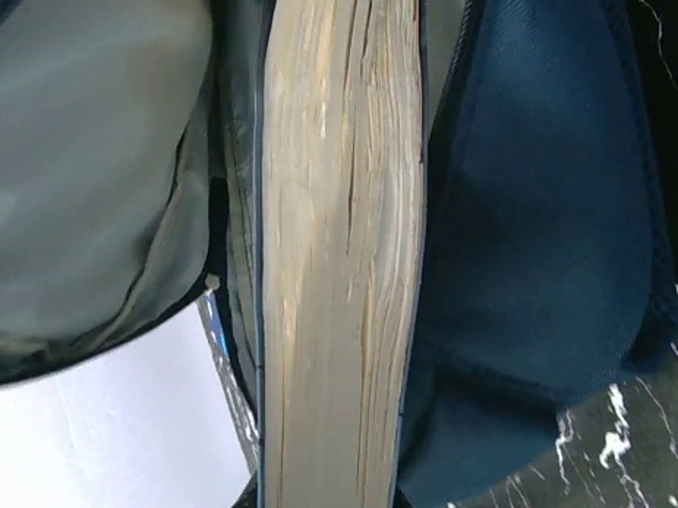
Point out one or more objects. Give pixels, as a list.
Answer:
- book (340, 259)

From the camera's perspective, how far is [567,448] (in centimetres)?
31.7

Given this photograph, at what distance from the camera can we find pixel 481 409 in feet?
0.64

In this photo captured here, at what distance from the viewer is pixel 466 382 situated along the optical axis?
19.3 centimetres

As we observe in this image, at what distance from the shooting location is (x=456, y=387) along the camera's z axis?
19.3 cm
